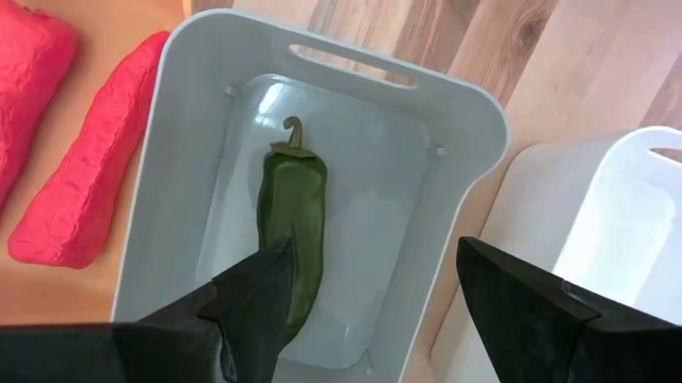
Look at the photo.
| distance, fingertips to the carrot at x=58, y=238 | 18cm |
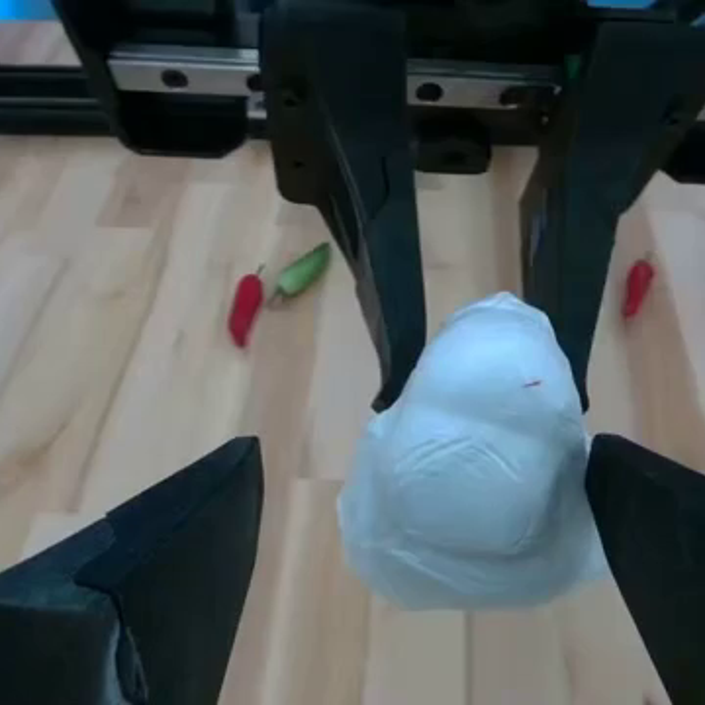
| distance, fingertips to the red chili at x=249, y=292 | 30cm |
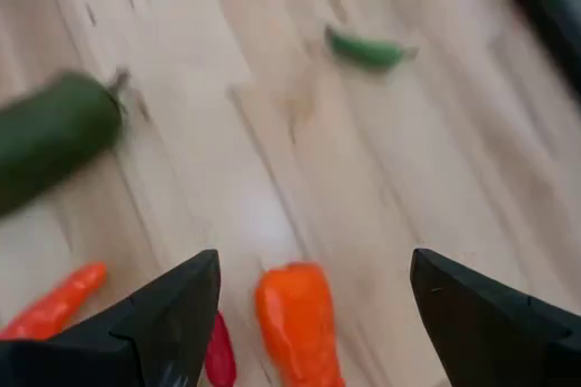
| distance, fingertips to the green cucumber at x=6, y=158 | 16cm |
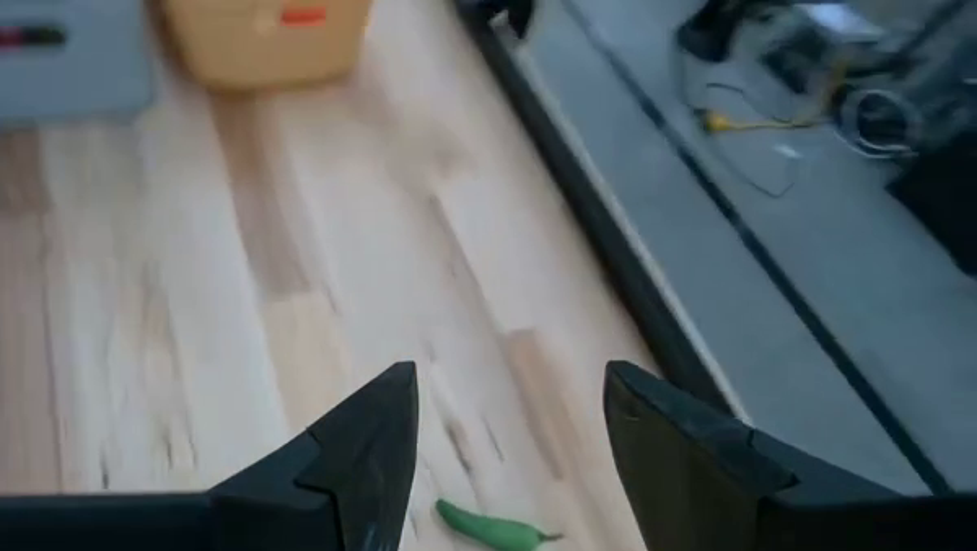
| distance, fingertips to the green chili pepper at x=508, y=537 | 18cm |
